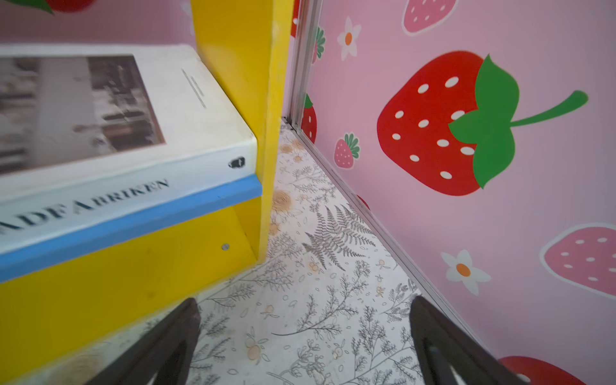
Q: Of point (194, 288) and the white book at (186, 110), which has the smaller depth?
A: The white book at (186, 110).
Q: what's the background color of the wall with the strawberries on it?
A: pink
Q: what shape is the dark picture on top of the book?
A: rectangular
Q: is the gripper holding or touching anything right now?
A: No, there's nothing between the fingers.
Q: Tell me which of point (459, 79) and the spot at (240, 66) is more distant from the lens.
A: Point (459, 79).
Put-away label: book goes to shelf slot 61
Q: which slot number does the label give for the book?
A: slot 61
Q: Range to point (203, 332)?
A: About 9.1 in.
